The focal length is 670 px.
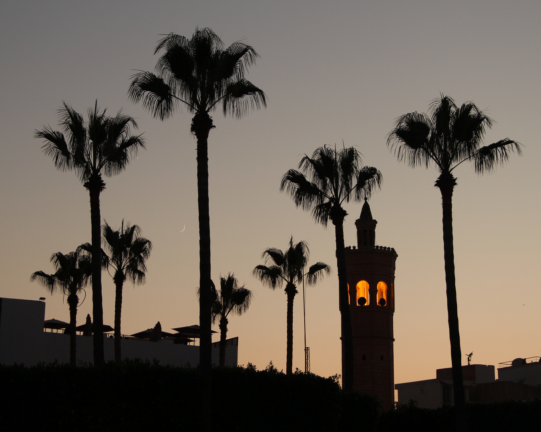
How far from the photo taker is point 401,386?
6147 cm

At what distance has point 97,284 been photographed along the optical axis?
72.5 feet

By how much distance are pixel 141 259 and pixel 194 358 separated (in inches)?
749

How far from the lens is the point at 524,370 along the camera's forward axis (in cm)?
6025

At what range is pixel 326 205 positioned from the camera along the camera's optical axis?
87.0ft

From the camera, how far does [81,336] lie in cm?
4444

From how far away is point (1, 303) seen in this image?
33219mm

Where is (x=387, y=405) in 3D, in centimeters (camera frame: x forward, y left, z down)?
(5128, -893, 1448)

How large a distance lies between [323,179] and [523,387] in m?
35.0

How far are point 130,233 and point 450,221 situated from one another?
57.1 ft

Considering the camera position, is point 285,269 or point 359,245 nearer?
point 285,269

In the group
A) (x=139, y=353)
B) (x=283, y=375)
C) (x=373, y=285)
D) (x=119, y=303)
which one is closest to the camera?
(x=283, y=375)

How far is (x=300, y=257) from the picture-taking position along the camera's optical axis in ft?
124

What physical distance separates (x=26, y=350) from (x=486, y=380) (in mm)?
43438

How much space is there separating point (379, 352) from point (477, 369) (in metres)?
13.8

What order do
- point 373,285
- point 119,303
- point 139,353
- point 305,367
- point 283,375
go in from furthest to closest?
1. point 305,367
2. point 373,285
3. point 139,353
4. point 119,303
5. point 283,375

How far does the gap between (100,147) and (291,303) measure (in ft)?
55.5

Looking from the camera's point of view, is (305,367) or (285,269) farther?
(305,367)

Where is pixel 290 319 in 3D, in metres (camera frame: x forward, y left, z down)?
(36.75, -1.10, 5.67)

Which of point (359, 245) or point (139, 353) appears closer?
point (139, 353)

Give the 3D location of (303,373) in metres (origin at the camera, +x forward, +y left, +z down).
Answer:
(20.52, -1.00, 4.83)

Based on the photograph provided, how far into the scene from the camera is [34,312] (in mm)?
34531

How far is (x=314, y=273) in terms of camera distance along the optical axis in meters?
38.2
